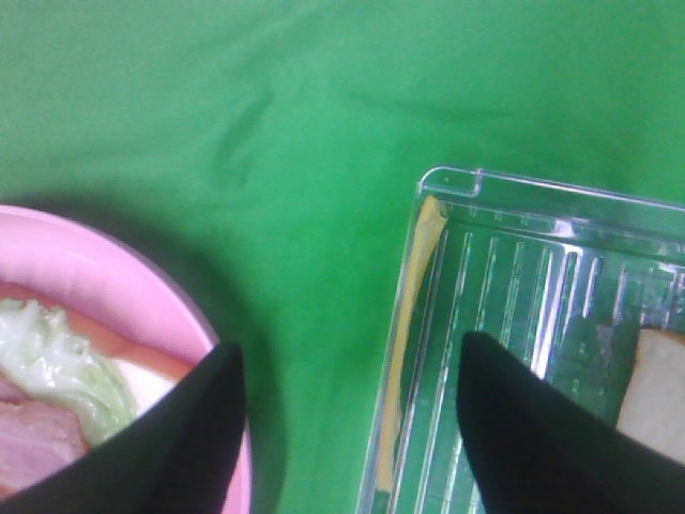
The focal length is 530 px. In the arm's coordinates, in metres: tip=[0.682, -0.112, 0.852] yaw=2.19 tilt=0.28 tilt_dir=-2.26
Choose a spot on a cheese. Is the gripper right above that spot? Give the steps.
Cheese: at (405, 321)
Where the gripper would land: (356, 284)
Gap right in the image ≈ 0.020 m
Gap up in the image ≈ -0.015 m
Image right, in the arm's axes = (cos(yaw), sin(yaw)) = (cos(2.19), sin(2.19)) = (-0.580, 0.814)
Image up, in the arm's axes = (-sin(yaw), cos(yaw)) = (-0.814, -0.580)
Move = gap right * image right + gap up * image up = 0.020 * (-0.580, 0.814) + (-0.015) * (-0.814, -0.580) = (0.001, 0.025) m
Target = tip + move = (0.682, -0.112) + (0.001, 0.025) = (0.683, -0.087) m
Length of the move = sqrt(0.001^2 + 0.025^2) = 0.025 m
Lined up (within 0.02 m)? 0.025 >= 0.02, so no
